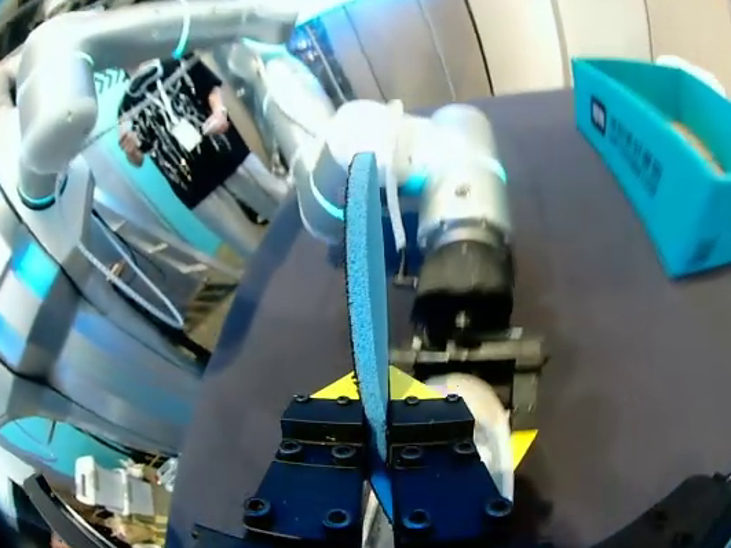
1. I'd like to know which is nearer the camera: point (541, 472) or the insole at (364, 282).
insole at (364, 282)
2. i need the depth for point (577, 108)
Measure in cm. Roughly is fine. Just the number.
35
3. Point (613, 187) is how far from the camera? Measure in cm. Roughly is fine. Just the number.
29
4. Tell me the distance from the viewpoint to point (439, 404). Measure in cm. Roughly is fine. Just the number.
8
